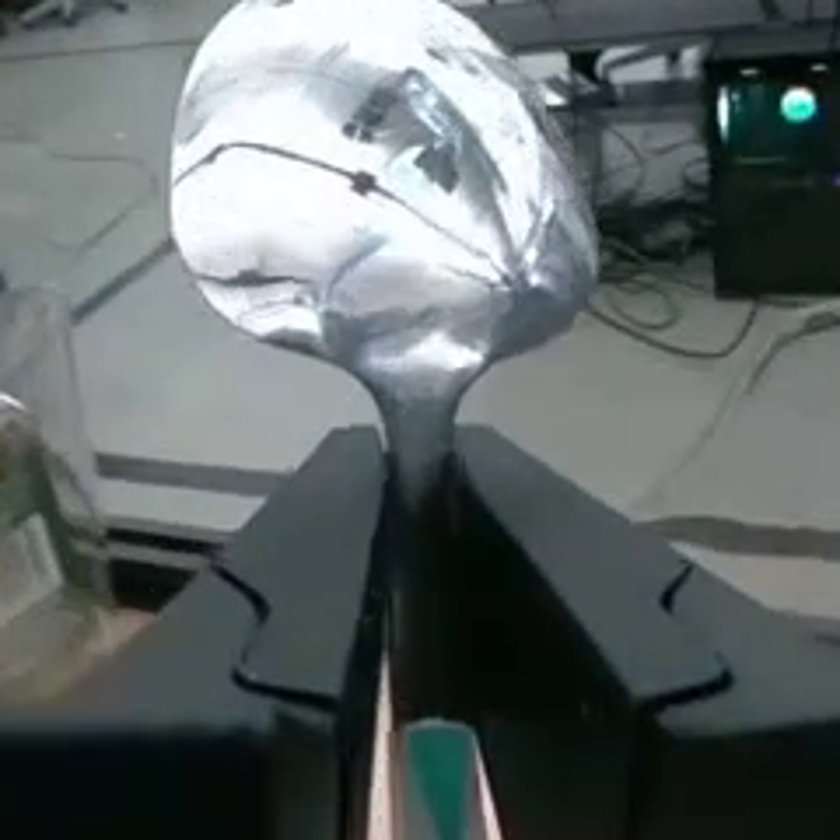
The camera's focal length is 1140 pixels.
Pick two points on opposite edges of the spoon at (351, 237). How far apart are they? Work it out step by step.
Physical size ≈ 3.4 cm
Edges: (247, 330), (527, 82)
Size in pixels = sqrt((527 - 247)^2 + (330 - 82)^2) = 374 px
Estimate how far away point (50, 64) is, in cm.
522.5
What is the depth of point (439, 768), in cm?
9.2
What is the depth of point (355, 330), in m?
0.093
